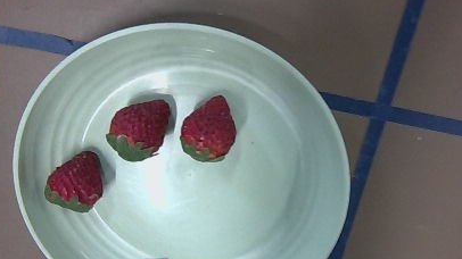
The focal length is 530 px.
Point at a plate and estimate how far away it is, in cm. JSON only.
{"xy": [245, 226], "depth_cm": 34.8}
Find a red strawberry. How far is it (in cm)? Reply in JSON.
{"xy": [207, 130], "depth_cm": 29.7}
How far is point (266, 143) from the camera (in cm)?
32.7
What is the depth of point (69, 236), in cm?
33.8
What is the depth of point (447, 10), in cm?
30.2
